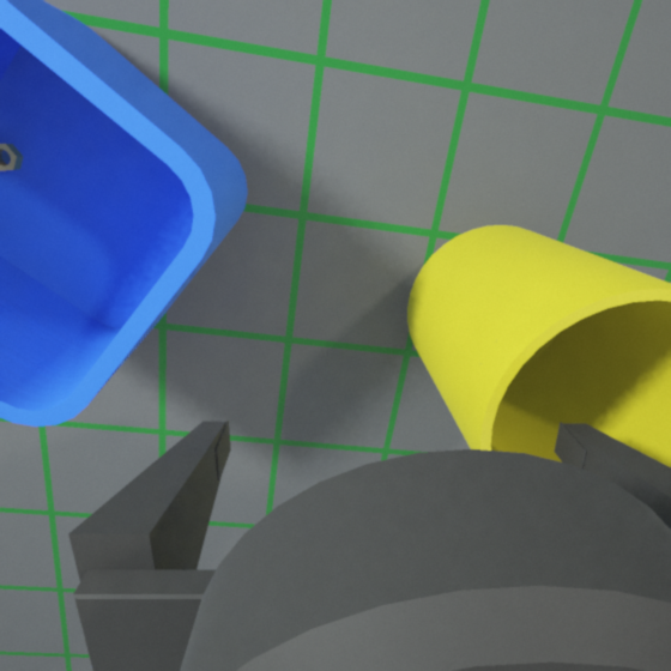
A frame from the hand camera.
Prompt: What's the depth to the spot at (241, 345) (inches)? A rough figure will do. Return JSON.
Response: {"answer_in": 9}

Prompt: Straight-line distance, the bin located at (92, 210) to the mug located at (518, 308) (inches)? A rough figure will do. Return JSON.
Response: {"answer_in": 7}

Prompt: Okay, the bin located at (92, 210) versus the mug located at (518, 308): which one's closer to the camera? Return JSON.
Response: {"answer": "mug"}

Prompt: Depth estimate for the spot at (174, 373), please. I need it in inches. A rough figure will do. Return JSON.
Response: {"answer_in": 9}

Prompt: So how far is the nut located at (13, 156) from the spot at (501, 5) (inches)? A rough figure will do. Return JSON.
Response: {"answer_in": 8}

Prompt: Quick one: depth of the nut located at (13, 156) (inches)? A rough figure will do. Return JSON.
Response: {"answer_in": 7}

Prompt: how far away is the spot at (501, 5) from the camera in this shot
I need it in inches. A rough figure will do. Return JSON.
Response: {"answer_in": 7}

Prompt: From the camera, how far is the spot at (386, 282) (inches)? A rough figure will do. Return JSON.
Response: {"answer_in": 8}

